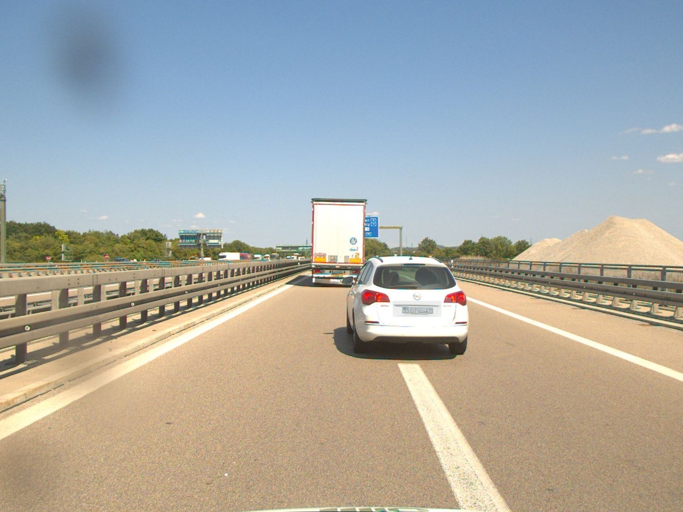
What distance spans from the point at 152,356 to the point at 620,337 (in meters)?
8.65

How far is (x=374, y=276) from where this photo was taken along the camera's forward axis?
9.57 meters

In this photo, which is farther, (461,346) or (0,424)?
(461,346)

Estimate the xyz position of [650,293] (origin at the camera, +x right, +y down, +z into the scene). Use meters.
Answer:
(8.02, 0.93, 17.94)

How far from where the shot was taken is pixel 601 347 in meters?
11.8

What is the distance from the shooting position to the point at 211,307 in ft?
60.9

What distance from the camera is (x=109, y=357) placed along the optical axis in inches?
376

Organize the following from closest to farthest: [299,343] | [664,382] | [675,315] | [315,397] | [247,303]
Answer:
[315,397] → [664,382] → [299,343] → [675,315] → [247,303]

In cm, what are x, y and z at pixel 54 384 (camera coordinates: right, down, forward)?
(-322, 138, 773)

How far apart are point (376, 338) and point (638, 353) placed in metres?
4.46

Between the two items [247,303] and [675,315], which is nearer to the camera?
[675,315]

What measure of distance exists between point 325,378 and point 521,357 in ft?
11.5

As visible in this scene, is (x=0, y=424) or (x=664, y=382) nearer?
(x=0, y=424)

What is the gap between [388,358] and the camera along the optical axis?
33.7 feet

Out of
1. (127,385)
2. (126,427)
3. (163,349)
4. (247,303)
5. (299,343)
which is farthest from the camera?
(247,303)

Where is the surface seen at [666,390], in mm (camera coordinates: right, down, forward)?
(3764, 1487, 8008)

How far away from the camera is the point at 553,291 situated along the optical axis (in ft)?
90.2

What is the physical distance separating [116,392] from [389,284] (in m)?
3.79

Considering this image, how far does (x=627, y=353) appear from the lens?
1109cm

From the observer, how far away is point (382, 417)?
21.4 feet

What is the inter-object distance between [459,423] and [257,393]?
7.73 ft

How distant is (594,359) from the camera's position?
10353 millimetres

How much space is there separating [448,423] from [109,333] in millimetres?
7926
